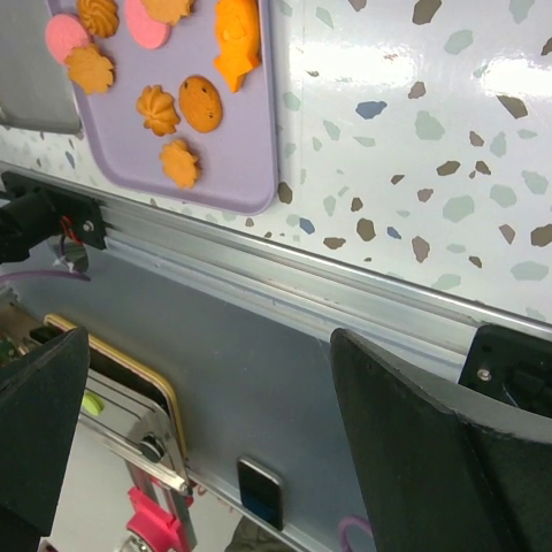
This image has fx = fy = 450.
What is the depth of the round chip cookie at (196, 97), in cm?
34.6
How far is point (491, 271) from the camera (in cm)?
29.8
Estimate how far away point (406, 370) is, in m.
0.103
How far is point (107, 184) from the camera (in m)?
0.509
